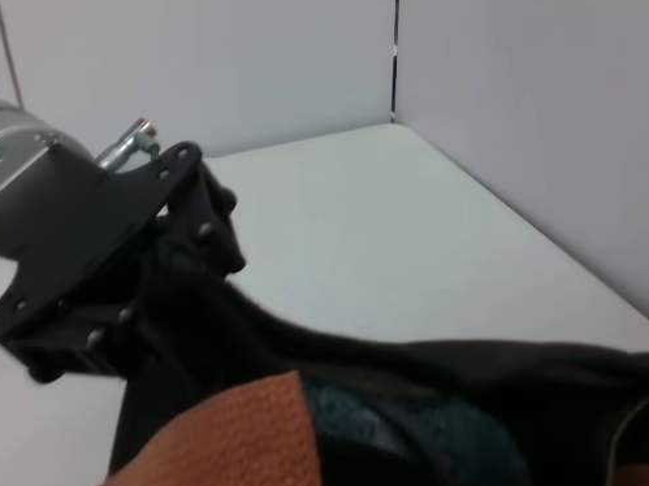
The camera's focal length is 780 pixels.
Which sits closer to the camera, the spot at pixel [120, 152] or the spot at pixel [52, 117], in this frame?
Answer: the spot at pixel [120, 152]
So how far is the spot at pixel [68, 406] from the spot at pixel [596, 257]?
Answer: 0.429 m
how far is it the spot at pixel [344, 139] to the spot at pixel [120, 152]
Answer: 0.625 m
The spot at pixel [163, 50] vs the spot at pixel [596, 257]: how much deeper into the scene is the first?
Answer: 0.106 m
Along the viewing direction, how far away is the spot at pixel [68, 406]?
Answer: 0.535 m
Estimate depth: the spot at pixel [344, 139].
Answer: 0.882 m
